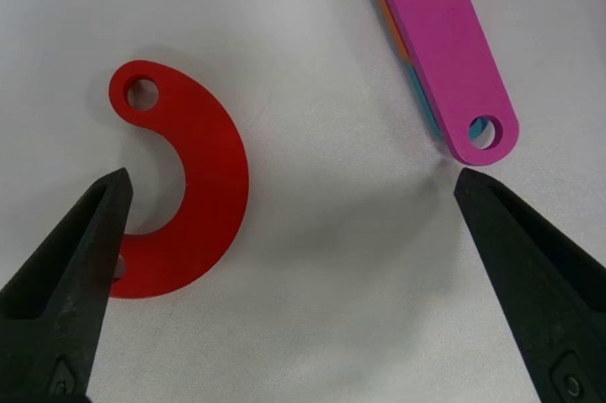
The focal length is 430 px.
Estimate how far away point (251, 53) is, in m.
0.126
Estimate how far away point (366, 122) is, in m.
0.128
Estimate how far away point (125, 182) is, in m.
0.120
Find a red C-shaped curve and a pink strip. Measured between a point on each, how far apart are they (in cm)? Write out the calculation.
Red C-shaped curve: at (204, 177), depth ≈ 12.4 cm
Pink strip: at (451, 65), depth ≈ 11.8 cm
Offset across the image ≈ 7.5 cm
Depth offset = 12.4 - 11.8 = 0.6 cm
Distance = √(offset across the image² + depth offset²) = √(7.5² + 0.6²) = 7.5 cm
